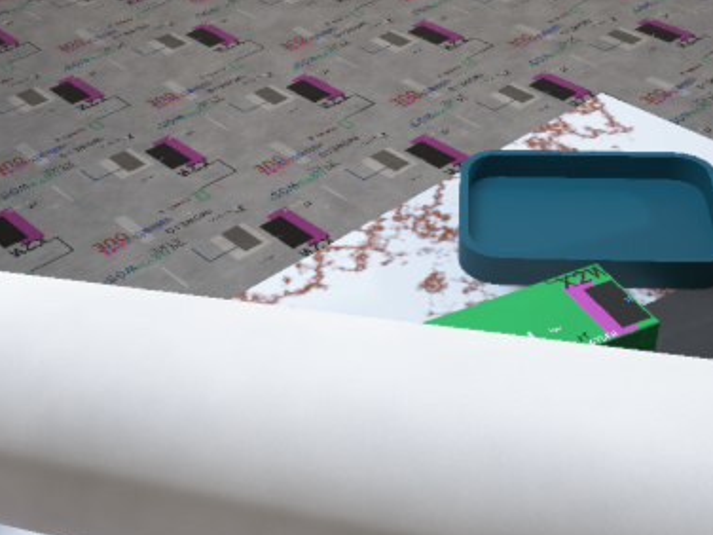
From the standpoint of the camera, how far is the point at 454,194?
0.863 meters

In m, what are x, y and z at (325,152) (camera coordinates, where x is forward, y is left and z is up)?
(2.093, 0.057, 0.207)

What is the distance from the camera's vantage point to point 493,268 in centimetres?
76.6

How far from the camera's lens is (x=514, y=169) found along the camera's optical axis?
2.850 feet

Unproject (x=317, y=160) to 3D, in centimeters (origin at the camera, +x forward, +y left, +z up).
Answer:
(207.3, 7.0, 19.2)

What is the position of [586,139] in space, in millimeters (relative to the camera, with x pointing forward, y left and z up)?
(920, -183, 101)

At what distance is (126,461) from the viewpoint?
0.317m

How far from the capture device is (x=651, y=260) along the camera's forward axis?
752mm

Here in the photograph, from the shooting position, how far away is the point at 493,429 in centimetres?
28.1

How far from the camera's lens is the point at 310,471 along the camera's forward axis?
11.61 inches

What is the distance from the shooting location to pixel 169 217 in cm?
194.3

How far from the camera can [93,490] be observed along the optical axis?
12.77 inches
